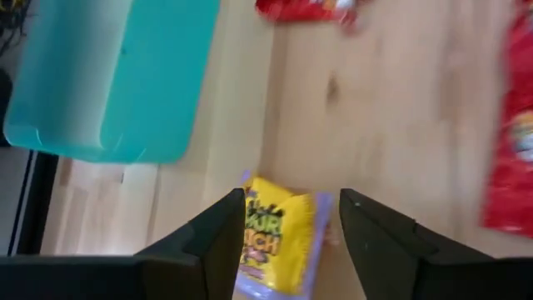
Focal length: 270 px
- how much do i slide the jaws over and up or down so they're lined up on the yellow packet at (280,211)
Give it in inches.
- 0.1 in left / 1.4 in down.
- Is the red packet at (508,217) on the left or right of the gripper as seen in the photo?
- Right.
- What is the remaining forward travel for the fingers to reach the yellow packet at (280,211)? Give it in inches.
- 1.8 in.
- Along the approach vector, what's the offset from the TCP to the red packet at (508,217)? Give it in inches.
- 0.7 in.
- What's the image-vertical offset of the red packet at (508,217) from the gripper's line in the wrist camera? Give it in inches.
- 0.8 in down.
